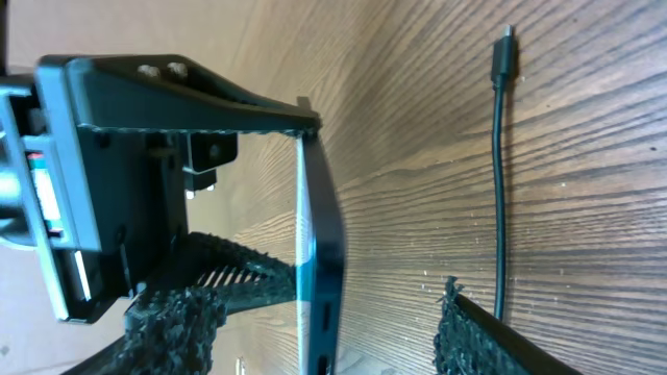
distance from camera to the spot at pixel <524, 349>	0.063 meters.
nearer item, the spot at pixel <189, 165> vs the spot at pixel <514, 344>	The spot at pixel <514, 344>.
depth of the spot at pixel <268, 199>	0.566 meters.
the spot at pixel <487, 172> camera range	0.192 meters.
lens-to-spot at pixel <568, 57> distance	0.152 meters.
the spot at pixel <168, 202> camera depth	0.169 meters.
the spot at pixel <568, 57> / the spot at pixel <168, 202> distance	0.201 meters.
